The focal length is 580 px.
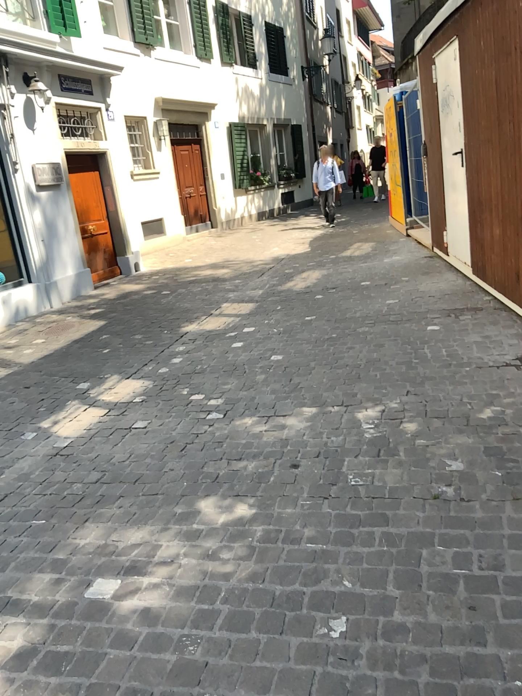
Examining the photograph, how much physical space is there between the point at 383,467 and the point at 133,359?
9.39 ft

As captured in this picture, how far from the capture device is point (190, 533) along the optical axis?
7.70 feet

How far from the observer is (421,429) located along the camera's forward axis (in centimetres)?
288

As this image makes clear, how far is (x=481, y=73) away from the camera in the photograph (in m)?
4.20

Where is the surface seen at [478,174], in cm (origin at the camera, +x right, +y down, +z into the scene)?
(171, -135, 459)

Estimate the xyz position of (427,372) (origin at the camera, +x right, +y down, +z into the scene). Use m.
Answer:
(1.02, 0.16, 3.61)

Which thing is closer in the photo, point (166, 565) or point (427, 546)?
point (427, 546)

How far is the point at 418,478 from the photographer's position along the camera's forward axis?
2.46 metres

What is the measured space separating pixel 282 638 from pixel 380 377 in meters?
2.14

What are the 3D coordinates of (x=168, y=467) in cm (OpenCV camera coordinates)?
(-47, 61, 294)

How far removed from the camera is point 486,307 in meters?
4.81

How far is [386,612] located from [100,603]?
3.18 feet

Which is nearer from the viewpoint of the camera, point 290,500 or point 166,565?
point 166,565

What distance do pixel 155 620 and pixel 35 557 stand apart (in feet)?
2.41

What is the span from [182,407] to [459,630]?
2.34 metres

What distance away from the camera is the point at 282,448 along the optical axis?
9.63 ft

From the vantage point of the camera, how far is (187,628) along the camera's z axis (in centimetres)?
184

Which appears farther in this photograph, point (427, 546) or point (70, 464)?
point (70, 464)

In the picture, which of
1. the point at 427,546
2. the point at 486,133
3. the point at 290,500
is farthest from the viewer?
the point at 486,133

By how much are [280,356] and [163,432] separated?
1.31 meters

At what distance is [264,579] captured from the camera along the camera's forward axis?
2006mm

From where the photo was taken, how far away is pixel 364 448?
279 centimetres

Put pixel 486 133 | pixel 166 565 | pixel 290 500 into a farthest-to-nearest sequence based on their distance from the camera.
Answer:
pixel 486 133, pixel 290 500, pixel 166 565
